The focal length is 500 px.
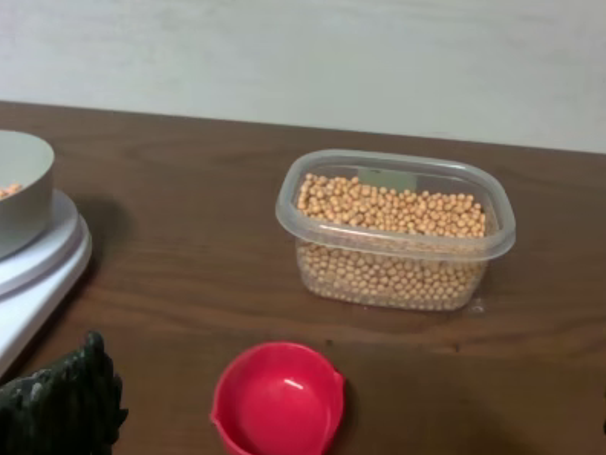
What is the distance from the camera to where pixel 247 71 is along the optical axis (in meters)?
0.584

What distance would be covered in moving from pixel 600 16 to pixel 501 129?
0.536 feet

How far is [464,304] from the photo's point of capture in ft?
1.124

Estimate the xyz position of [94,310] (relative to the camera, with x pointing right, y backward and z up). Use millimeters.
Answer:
(-137, -347, -55)

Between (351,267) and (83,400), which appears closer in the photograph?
(83,400)

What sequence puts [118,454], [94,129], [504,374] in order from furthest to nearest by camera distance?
1. [94,129]
2. [504,374]
3. [118,454]

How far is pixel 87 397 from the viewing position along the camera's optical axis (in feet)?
0.304

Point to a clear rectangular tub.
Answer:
(395, 248)

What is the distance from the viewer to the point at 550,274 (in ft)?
1.254

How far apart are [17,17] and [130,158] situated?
22.3 cm

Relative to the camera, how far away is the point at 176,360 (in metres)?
0.312

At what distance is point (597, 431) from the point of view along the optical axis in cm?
26.6

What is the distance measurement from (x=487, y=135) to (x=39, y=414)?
1.977ft

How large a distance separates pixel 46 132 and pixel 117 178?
0.495 ft

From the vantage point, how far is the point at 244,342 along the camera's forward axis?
12.71 inches

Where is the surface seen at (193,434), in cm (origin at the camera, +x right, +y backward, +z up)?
(-5.6, -27.1, -10.8)

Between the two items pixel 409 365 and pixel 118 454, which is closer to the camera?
pixel 118 454

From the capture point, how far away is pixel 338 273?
33.1 centimetres
